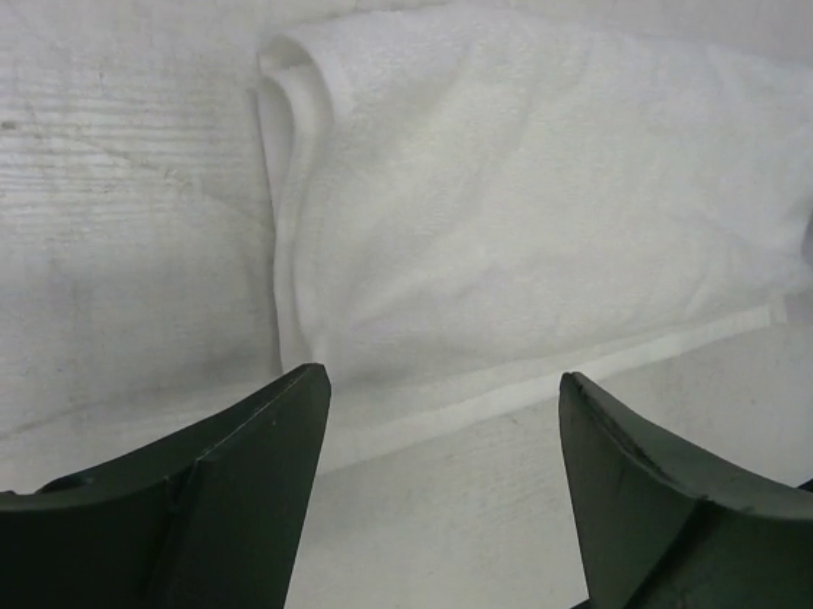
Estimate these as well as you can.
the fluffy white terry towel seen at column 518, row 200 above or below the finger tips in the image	above
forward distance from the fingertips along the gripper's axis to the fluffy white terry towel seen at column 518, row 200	13.6 cm
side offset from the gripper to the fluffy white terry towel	3.1 cm right
